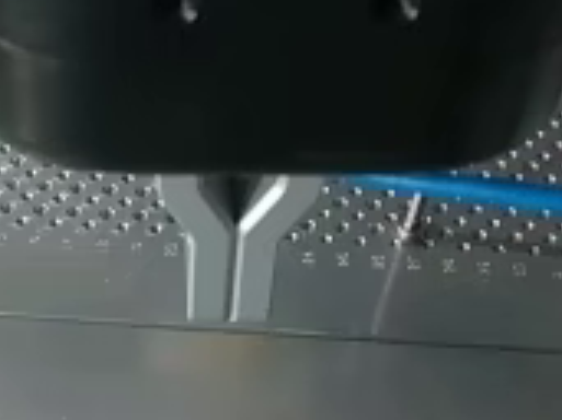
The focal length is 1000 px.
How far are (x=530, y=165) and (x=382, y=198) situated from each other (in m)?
0.10

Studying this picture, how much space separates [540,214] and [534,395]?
135 millimetres

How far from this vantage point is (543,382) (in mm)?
542

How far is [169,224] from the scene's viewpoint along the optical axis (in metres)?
0.59

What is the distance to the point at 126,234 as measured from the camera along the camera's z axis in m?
0.58

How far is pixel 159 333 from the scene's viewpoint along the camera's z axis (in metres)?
0.53

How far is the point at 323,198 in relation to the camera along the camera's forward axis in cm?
61.7

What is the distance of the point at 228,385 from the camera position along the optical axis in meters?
0.52

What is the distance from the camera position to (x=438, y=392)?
52.9 centimetres

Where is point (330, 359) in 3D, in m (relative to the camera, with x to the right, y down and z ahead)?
(0.026, 0.080, 0.535)

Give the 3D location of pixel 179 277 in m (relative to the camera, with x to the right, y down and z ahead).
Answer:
(-0.057, 0.038, 0.561)

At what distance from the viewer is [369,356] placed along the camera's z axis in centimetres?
53.9

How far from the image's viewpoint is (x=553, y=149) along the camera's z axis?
0.67 meters

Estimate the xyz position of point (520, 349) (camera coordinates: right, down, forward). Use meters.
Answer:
(0.128, 0.075, 0.555)
